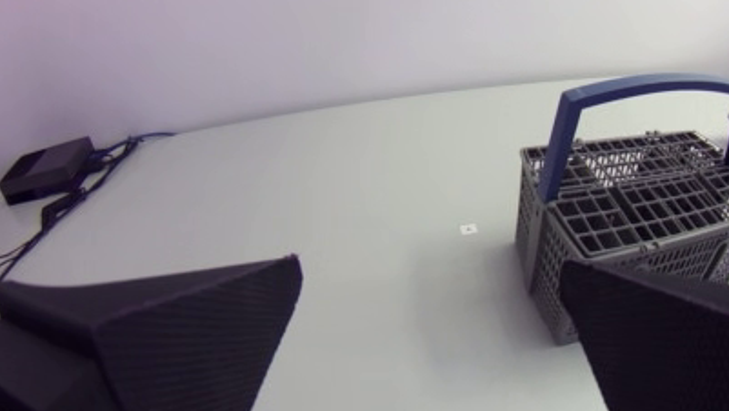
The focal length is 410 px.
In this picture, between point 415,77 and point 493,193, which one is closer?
point 493,193

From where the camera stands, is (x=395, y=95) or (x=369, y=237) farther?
(x=395, y=95)

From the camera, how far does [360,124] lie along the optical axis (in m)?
0.69

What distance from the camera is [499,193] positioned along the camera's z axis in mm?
497

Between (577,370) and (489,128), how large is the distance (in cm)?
42.2

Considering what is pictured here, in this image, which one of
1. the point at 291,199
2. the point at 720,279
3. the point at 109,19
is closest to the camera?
the point at 720,279

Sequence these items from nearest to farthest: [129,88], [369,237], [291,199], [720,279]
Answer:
1. [720,279]
2. [369,237]
3. [291,199]
4. [129,88]

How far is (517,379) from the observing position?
12.12 inches

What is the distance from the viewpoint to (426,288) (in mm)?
403

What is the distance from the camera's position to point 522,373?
0.31 metres

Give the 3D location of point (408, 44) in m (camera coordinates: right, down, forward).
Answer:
(0.074, -0.290, 0.700)

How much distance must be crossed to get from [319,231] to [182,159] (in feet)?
1.15

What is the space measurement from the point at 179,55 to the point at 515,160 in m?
0.61

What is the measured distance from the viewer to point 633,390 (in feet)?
0.21

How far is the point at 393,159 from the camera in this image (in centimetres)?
59.0

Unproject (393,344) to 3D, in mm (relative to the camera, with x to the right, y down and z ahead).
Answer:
(23, 126, 359)

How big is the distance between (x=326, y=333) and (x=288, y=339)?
38 mm

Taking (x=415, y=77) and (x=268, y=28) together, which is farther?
(x=415, y=77)

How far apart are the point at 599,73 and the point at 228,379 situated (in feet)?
3.01

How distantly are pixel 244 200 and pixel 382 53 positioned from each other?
36.5 centimetres

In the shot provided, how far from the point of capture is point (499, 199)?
49.0 cm

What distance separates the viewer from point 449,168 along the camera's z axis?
555mm

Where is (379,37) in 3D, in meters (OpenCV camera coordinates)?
(0.020, -0.297, 0.688)
